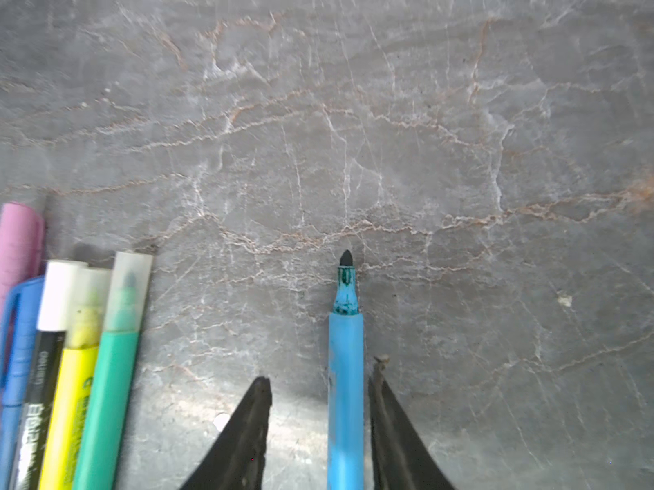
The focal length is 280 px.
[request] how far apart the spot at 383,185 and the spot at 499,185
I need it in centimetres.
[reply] Approx. 5.3 cm.
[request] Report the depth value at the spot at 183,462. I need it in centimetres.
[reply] Approx. 13.3 cm.
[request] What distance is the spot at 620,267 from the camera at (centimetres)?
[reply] Approx. 12.6 cm.
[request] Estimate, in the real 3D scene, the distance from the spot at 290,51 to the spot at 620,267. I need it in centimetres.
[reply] Approx. 18.1 cm.
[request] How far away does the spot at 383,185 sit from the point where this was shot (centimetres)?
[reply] Approx. 13.5 cm.
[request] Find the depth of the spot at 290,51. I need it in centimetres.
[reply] Approx. 14.3 cm.
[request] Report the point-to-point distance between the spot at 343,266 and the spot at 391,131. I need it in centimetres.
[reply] Approx. 6.7 cm.
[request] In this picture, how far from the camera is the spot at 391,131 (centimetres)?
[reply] Approx. 13.7 cm.
